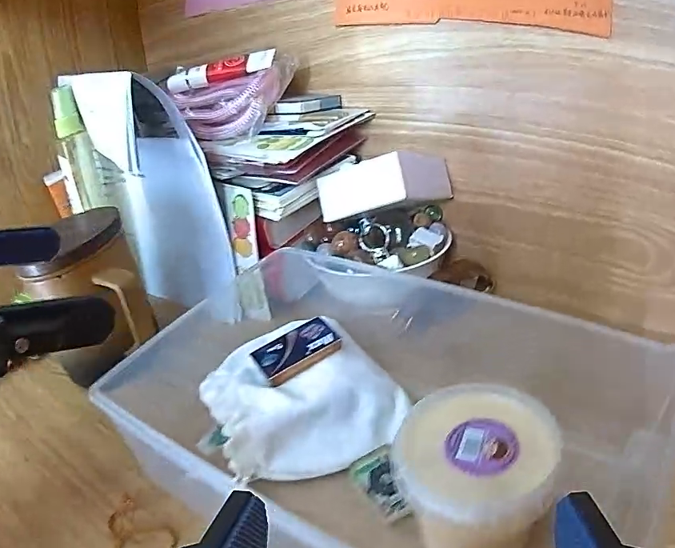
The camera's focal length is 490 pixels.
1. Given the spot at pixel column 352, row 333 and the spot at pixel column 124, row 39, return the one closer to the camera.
spot at pixel column 352, row 333
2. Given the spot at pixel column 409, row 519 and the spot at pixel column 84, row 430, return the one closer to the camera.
spot at pixel column 409, row 519
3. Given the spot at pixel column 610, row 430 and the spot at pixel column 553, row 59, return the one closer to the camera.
spot at pixel column 610, row 430
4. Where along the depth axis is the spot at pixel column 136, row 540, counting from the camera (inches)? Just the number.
8.9
